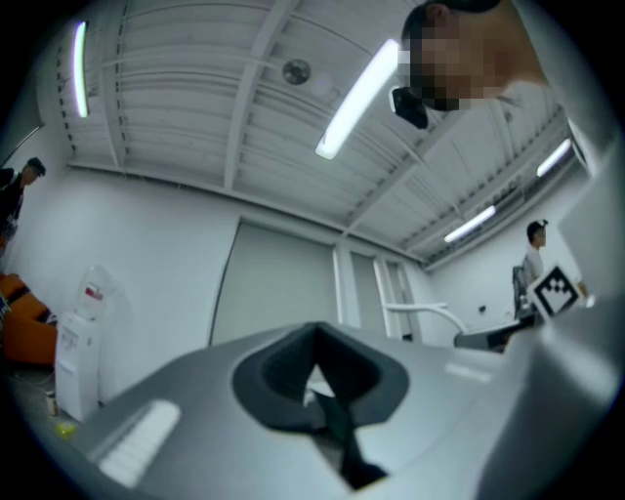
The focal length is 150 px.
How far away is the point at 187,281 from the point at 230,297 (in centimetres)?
45.7

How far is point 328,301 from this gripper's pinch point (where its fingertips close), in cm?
194.1

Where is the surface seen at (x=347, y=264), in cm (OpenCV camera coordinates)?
(52.9, 22.1, 224.0)

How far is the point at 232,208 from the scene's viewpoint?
175.5 cm

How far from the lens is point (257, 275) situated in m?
1.648

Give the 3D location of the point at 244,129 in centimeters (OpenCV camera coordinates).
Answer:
(-70.7, -124.9, 118.6)

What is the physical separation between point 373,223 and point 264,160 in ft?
6.677

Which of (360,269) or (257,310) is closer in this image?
(257,310)

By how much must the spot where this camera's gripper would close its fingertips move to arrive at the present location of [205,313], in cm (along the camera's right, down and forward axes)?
(-96.4, 51.8, 96.9)

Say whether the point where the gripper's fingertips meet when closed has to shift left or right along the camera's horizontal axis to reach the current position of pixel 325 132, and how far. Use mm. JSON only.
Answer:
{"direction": "right", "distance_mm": 101}

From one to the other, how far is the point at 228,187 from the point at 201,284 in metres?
1.180

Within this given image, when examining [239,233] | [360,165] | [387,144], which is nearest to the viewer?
[387,144]

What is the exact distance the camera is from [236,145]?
3.913 feet

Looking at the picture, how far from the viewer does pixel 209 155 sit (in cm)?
137.7

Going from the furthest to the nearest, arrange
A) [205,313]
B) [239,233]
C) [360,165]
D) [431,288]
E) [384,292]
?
[431,288] > [384,292] > [239,233] > [360,165] > [205,313]

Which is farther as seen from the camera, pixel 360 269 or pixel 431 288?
pixel 431 288

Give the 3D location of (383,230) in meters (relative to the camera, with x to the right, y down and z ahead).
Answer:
(1.387, -0.376, 2.732)

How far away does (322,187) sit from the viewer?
1915 millimetres

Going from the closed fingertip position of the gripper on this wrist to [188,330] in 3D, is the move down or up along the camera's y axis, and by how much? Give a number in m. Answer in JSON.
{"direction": "down", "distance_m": 0.636}

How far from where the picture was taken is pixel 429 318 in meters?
2.637

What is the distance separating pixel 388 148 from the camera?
142.0 centimetres

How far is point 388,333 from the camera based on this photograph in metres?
2.134

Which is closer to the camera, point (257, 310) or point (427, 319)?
point (257, 310)

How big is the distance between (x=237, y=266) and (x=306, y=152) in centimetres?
152.8

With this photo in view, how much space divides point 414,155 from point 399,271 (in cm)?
261.6

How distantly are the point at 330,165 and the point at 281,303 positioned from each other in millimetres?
1749

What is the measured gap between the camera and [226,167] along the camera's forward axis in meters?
1.378
